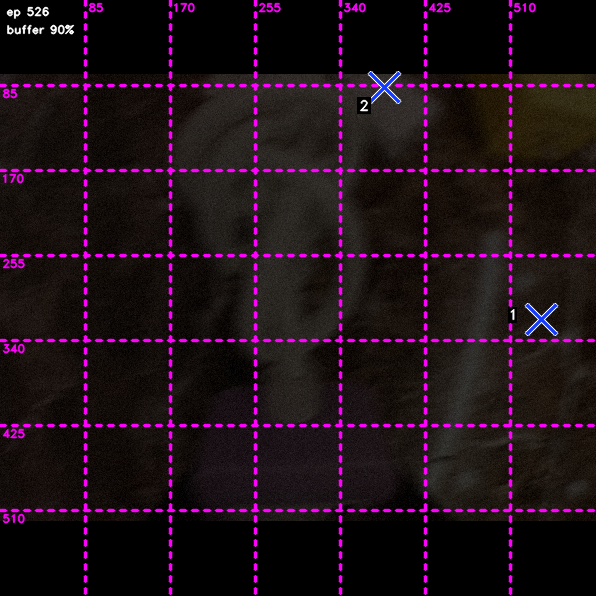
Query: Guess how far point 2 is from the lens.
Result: 13.9 centimeters.
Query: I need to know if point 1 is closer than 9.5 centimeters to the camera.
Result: No.
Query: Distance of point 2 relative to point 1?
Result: 15.9 centimeters.
